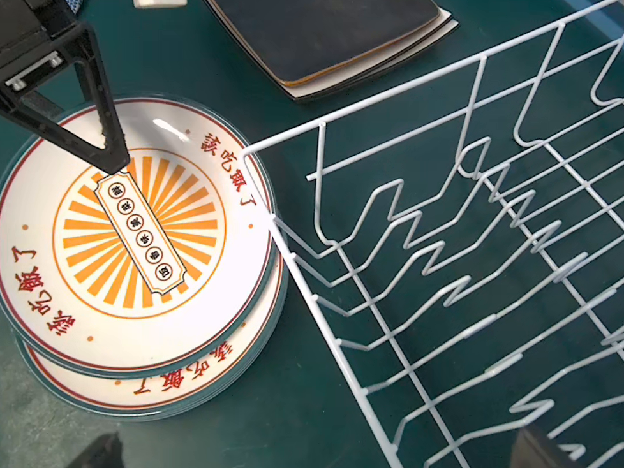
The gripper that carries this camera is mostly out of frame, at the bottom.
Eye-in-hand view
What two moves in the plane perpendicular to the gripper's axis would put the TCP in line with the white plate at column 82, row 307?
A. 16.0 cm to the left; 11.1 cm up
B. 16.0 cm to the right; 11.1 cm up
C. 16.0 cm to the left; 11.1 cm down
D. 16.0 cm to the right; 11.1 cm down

C. 16.0 cm to the left; 11.1 cm down

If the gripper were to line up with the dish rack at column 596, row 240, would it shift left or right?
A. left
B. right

B. right

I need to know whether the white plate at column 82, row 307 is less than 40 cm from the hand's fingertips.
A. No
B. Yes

B. Yes

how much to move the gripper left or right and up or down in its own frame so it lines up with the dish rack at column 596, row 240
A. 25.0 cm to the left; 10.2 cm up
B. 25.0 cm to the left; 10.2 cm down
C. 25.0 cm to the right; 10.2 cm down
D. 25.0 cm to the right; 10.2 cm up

C. 25.0 cm to the right; 10.2 cm down

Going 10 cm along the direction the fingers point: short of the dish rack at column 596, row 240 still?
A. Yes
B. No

A. Yes

